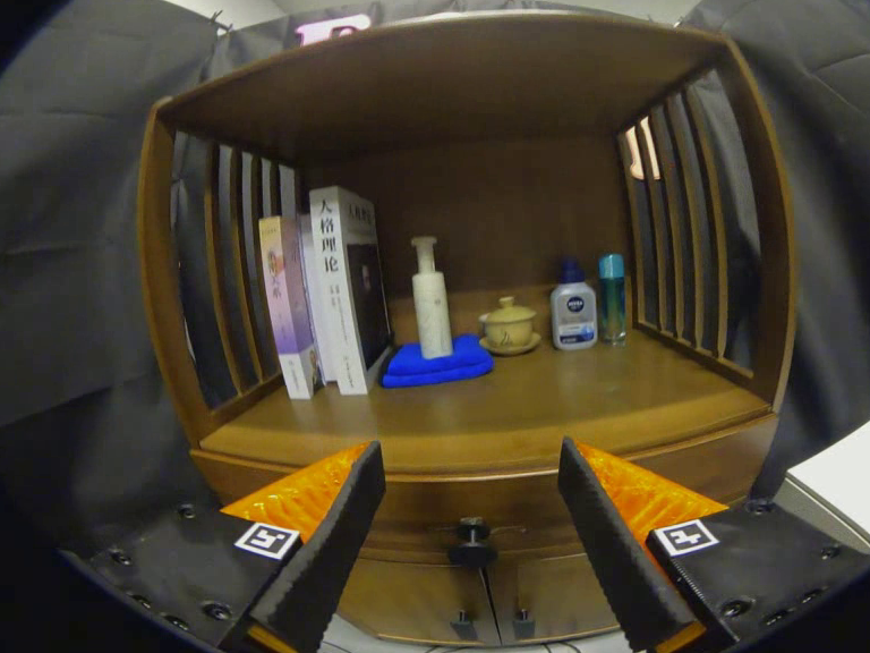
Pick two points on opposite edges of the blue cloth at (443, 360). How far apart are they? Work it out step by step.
Actual span ~ 12.6 cm
Opposite edges: (384, 370), (488, 353)
Span in the image = sqrt((488 - 384)**2 + (370 - 353)**2) = 105 px
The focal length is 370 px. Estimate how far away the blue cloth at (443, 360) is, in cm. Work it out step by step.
Depth = focal length * actual span / span in the image = 370 * 12.6 / 105 = 44.4 cm
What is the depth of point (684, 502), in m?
0.081
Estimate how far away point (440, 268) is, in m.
0.569
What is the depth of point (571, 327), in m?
0.486
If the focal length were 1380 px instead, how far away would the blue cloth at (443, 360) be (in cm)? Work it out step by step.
Depth = focal length * actual span / span in the image = 1380 * 12.6 / 105 = 165.6 cm
